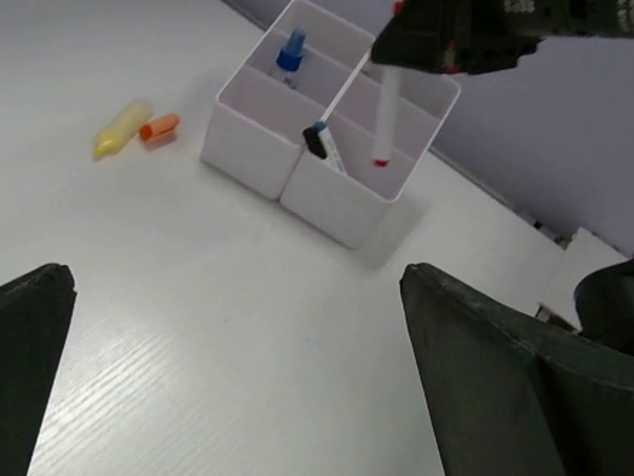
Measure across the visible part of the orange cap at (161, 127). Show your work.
Physical size ≈ 4.2 cm
Endpoints: (139, 136), (180, 121)
Size in the image = √((180 - 139)² + (136 - 121)²) = 44 px
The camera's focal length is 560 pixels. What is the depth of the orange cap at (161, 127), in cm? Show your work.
Depth = focal length × physical size / size in the image = 560 × 4.2 / 44 = 53.5 cm
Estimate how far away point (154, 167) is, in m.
0.52
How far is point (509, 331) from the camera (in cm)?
9.4
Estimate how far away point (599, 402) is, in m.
0.07
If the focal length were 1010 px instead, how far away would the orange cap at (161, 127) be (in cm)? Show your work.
Depth = focal length × physical size / size in the image = 1010 × 4.2 / 44 = 96.4 cm
